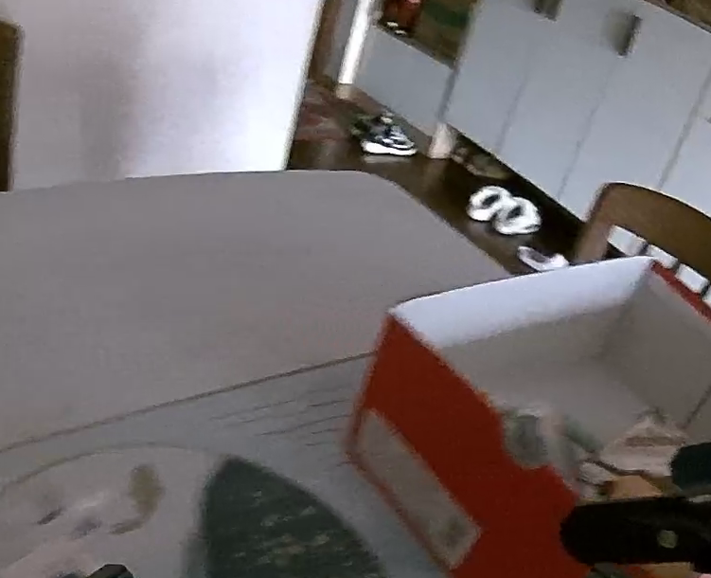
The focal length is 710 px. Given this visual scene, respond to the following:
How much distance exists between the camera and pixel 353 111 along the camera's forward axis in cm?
320.2

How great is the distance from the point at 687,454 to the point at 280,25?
1299 mm

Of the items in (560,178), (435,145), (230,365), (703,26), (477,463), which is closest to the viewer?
(477,463)

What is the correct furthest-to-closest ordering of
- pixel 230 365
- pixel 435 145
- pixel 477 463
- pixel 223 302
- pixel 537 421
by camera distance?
pixel 435 145, pixel 223 302, pixel 230 365, pixel 537 421, pixel 477 463

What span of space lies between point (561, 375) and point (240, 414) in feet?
0.880

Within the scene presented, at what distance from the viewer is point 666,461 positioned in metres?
0.428

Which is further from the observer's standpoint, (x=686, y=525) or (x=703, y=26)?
(x=703, y=26)

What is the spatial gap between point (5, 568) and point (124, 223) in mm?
349

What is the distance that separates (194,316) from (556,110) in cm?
216.0

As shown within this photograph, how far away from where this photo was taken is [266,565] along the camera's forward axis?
1.161ft

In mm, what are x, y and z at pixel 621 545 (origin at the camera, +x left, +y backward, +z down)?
(-75, -179, 69)

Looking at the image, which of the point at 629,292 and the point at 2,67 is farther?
the point at 2,67

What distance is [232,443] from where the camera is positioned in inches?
16.54

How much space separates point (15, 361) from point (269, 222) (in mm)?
288

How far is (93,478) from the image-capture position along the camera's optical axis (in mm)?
372

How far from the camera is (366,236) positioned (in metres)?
0.676

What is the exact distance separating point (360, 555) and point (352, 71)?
10.328 feet

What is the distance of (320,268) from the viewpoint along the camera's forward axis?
0.608m

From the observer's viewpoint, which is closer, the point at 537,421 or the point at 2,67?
the point at 537,421

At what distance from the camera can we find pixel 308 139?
113.34 inches

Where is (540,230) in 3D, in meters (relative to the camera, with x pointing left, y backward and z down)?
(-0.686, -2.595, -0.229)

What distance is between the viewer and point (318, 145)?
2.836m

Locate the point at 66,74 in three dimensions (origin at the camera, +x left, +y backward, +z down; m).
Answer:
(0.520, -1.182, -0.407)
